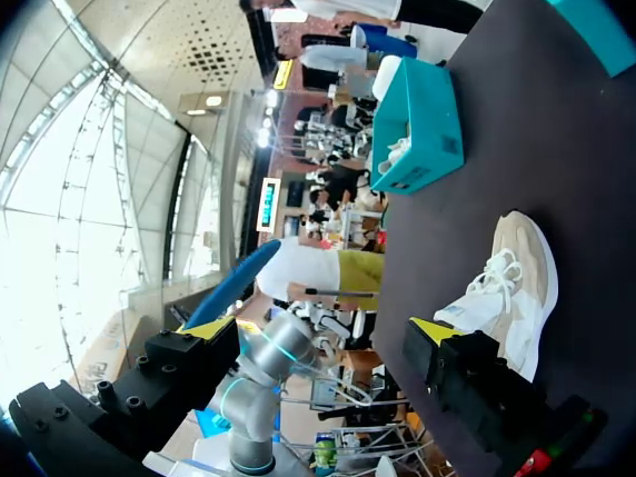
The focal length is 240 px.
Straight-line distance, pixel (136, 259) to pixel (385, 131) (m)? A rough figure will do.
5.3 m
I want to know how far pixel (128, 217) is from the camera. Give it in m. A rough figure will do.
3.7 m
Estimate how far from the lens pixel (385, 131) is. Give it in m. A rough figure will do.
0.8 m
